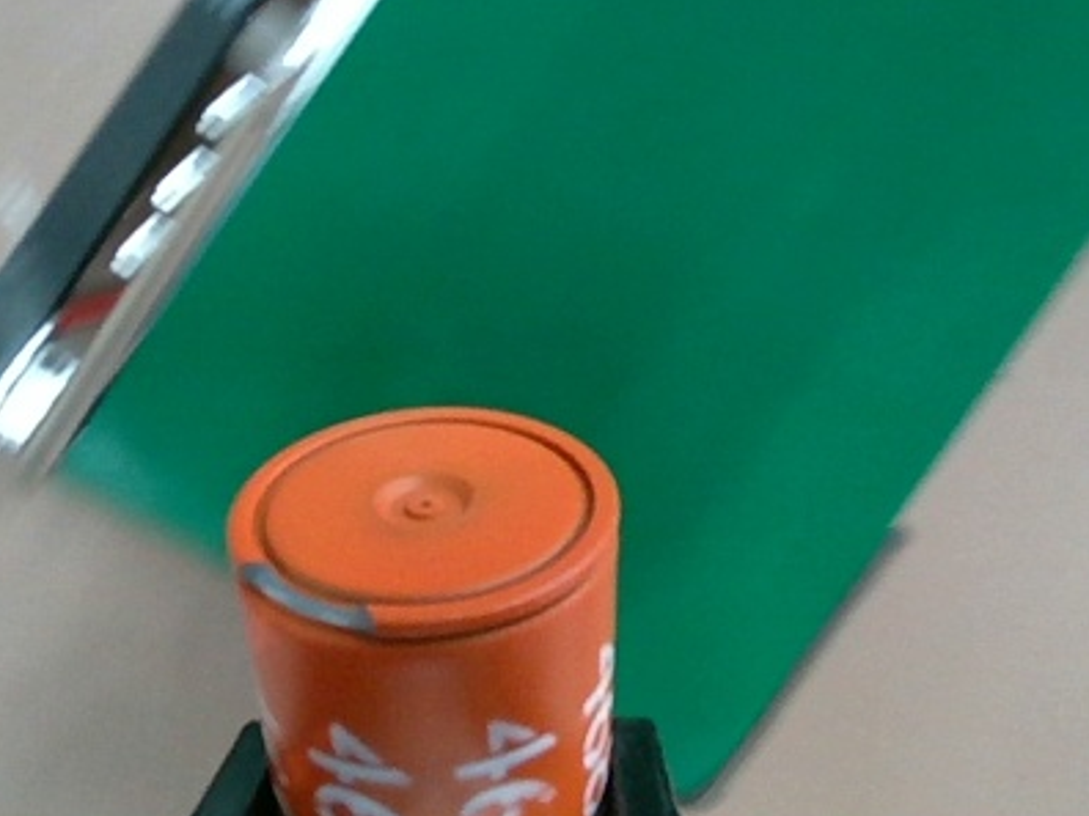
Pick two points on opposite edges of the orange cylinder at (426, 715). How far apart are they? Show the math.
Physical size ≈ 4.0 cm
Edges: (262, 715), (609, 715)
Size in the image = 609 - 262 = 347 px
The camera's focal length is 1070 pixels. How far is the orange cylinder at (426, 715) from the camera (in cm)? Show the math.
Distance from the camera = focal length × physical size / size in the image = 1070 × 4.0 / 347 = 12.3 cm
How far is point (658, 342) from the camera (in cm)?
20.6
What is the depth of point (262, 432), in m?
0.194
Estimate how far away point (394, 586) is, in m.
0.111
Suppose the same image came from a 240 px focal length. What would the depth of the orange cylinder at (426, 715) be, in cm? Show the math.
Distance from the camera = focal length × physical size / size in the image = 240 × 4.0 / 347 = 2.8 cm
